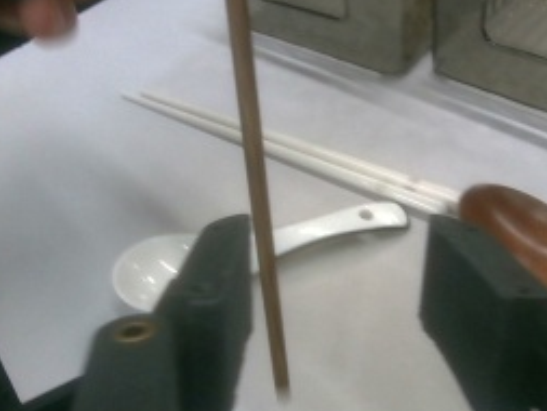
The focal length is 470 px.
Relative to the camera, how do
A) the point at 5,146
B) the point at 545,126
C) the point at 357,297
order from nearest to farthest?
the point at 357,297 → the point at 545,126 → the point at 5,146

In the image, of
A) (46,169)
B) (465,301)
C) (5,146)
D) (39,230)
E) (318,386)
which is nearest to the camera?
(465,301)

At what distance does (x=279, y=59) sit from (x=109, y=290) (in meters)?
0.19

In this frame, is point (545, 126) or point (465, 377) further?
point (545, 126)

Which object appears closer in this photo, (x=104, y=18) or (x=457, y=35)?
(x=457, y=35)

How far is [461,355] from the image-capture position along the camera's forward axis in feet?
0.27

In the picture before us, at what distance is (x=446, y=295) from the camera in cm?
8.7

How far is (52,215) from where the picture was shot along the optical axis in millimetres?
281

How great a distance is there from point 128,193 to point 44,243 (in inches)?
2.09

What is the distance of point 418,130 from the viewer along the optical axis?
0.831 feet

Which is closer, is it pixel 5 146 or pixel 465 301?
pixel 465 301

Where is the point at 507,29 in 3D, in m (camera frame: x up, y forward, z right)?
(0.085, 0.223, 0.113)

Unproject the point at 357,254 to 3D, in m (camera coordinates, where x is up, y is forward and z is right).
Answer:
(-0.022, 0.213, 0.039)

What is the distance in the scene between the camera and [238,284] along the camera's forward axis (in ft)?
0.27

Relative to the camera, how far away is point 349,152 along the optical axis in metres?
0.26

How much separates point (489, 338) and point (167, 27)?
15.18 inches

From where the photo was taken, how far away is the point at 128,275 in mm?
211

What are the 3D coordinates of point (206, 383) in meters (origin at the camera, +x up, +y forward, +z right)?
(-0.028, 0.073, -0.010)

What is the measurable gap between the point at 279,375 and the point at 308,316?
0.093 ft

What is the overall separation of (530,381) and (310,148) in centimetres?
20.4

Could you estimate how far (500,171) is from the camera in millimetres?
223

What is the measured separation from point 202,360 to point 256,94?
0.23 metres

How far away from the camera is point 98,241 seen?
25.9 cm
